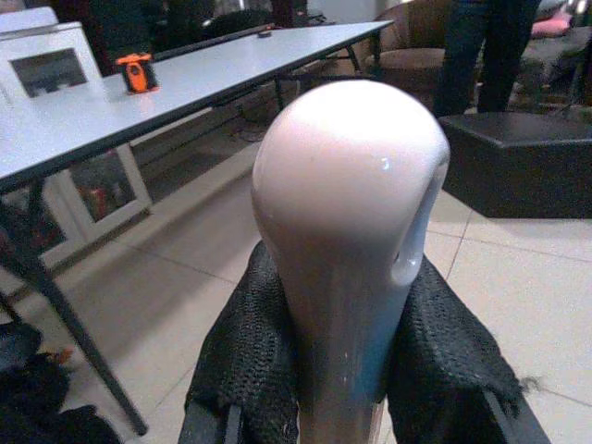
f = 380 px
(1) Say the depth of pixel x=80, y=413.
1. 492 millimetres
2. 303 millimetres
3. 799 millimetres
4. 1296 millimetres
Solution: 3
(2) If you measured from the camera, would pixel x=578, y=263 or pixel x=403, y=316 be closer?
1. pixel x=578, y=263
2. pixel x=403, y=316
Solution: 2
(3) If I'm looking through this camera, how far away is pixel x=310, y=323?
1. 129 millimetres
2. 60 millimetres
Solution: 2
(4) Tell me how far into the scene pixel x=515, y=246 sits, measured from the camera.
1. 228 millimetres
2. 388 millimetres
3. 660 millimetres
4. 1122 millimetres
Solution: 4
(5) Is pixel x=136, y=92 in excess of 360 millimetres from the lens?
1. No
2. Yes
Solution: 2
